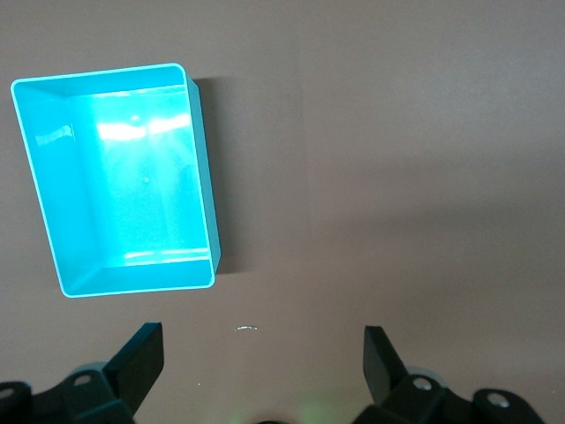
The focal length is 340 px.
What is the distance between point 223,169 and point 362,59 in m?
0.29

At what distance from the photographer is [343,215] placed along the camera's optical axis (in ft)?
1.97

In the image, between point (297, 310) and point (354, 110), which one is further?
point (297, 310)

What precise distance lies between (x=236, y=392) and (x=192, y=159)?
0.46 metres

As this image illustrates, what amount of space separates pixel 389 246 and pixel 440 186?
135mm

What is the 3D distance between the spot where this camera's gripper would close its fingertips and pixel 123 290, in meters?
0.44

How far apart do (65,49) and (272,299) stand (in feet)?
1.78

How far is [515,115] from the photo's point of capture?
560 mm

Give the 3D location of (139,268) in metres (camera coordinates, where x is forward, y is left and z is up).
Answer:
(0.609, 0.261, -0.093)

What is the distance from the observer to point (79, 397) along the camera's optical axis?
0.10m

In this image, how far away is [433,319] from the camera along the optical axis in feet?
2.10

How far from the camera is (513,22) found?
530 millimetres

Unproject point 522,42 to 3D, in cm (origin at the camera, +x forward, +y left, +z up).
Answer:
(53.6, -37.4, 27.3)

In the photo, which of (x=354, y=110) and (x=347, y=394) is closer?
(x=354, y=110)

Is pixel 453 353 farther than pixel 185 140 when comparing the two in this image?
Yes

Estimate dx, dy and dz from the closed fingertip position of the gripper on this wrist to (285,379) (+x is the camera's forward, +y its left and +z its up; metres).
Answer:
(0.506, -0.011, -0.260)

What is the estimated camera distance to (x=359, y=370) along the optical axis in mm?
665

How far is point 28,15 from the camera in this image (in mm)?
535

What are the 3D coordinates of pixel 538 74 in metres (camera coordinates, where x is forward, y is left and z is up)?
(0.546, -0.407, 0.227)

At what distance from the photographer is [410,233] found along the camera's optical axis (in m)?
0.60

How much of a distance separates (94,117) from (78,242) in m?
0.21

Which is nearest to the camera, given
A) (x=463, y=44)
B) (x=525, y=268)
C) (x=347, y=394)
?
(x=463, y=44)

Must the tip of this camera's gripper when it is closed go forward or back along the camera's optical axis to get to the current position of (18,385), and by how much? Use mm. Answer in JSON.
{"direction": "back", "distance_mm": 56}

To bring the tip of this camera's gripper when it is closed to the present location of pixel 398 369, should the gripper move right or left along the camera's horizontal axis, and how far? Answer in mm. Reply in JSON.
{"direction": "right", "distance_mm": 49}

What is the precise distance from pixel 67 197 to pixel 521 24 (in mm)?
772

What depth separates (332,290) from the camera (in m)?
0.63

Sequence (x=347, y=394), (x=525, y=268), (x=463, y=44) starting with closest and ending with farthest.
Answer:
(x=463, y=44)
(x=525, y=268)
(x=347, y=394)
